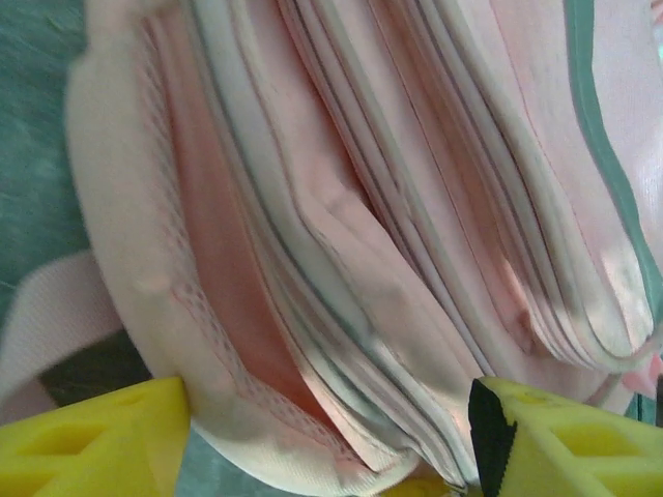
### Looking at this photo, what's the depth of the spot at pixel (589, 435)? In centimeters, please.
6.9 cm.

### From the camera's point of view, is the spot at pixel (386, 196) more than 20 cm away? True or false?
False

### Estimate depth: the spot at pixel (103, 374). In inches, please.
The camera is 4.7 in from the spot at pixel (103, 374).

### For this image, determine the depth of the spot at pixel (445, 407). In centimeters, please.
The camera is 11.6 cm from the spot at pixel (445, 407).

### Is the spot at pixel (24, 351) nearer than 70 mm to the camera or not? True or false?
False

